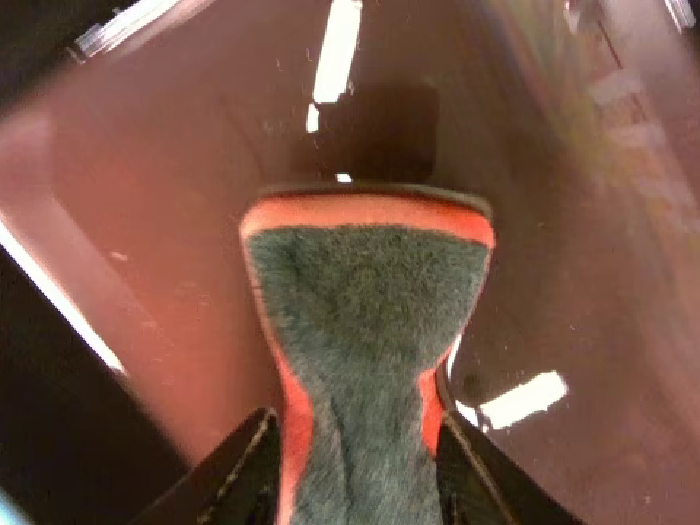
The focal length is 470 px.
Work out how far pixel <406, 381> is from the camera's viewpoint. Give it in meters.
0.102 meters

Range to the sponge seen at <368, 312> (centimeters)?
9.9 centimeters

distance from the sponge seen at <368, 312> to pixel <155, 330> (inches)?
2.5 inches

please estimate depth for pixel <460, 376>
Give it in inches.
5.0 inches

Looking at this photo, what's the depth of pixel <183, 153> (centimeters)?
11.4 centimeters

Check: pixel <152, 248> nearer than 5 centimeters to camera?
nope

